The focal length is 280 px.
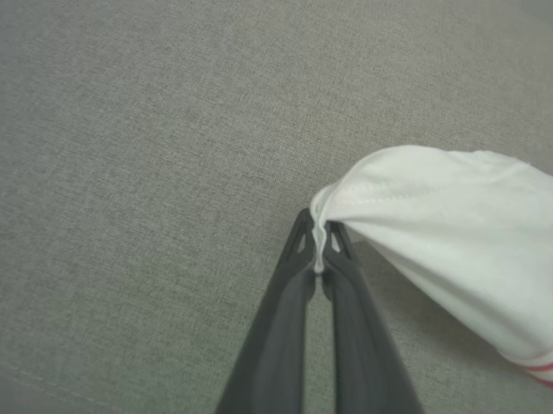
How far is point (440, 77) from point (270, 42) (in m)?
0.129

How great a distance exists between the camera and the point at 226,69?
0.587 ft

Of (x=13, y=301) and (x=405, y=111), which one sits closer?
(x=13, y=301)

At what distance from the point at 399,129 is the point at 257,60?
0.341ft

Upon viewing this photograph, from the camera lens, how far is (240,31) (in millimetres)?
193

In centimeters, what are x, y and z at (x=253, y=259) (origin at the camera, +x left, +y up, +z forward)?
(1.1, -2.6, 14.6)

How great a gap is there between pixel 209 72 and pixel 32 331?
0.162 meters

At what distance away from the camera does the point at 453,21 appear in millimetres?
227

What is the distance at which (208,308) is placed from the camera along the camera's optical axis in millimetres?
140

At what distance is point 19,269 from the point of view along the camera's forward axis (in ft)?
0.461

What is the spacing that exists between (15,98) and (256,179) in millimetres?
142

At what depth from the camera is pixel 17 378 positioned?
132mm

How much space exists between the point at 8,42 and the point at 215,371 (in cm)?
23.0

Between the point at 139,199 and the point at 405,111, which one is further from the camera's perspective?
the point at 405,111

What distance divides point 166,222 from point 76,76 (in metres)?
0.106

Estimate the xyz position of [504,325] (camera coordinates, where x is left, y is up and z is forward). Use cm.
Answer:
(-9.8, -5.2, 11.1)

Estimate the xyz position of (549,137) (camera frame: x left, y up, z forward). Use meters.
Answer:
(-0.209, 0.054, 0.187)

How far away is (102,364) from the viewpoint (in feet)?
0.440

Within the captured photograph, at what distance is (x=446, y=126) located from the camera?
179 mm

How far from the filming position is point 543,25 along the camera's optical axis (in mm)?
259
